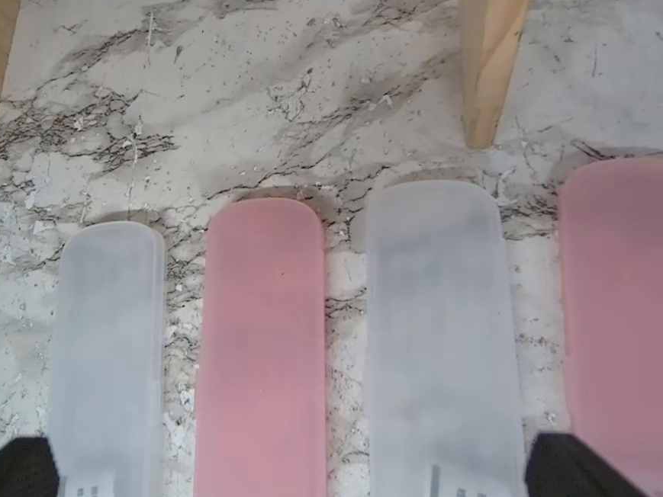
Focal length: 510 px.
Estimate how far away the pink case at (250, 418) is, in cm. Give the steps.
Actual size: about 7.8 cm
Opposite edges: (196, 418), (325, 418)
Size in the image = 325 - 196 = 129 px
Distance = focal length * actual size / size in the image = 510 * 7.8 / 129 = 30.8 cm
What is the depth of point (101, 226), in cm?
35.9
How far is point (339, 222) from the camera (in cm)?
32.5
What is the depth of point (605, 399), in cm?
25.5
